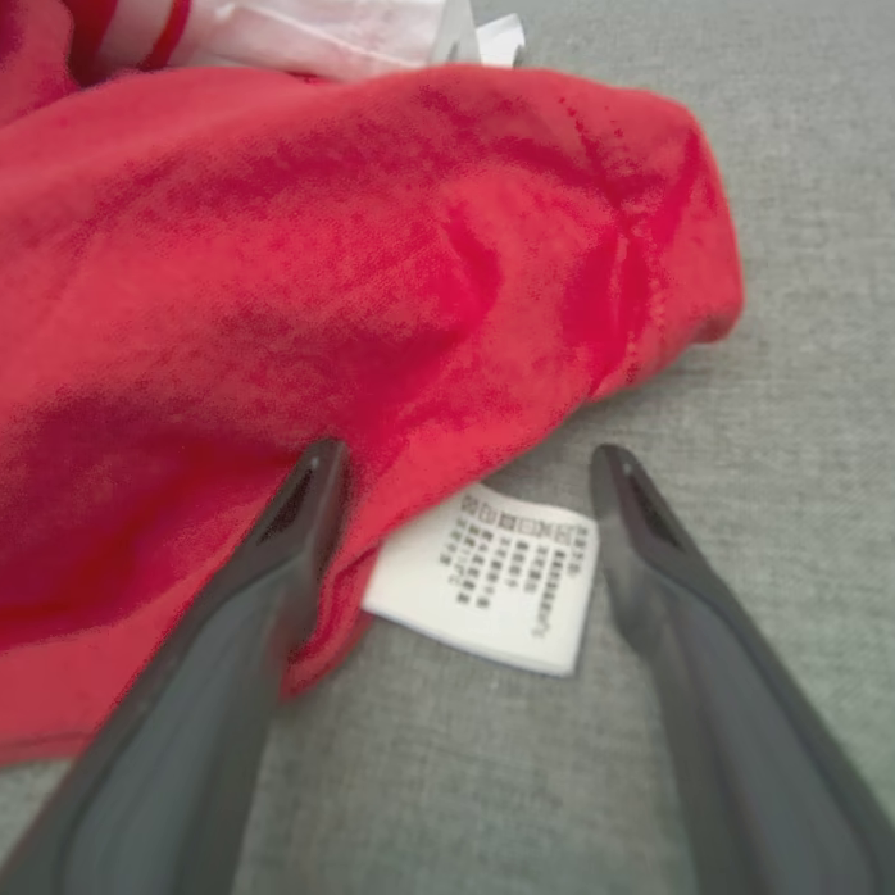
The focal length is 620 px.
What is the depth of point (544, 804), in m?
0.07
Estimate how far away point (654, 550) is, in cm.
8.0
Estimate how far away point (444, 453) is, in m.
0.10
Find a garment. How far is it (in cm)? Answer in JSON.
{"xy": [45, 287], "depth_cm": 8.6}
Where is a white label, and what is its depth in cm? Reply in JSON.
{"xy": [484, 572], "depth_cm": 9.0}
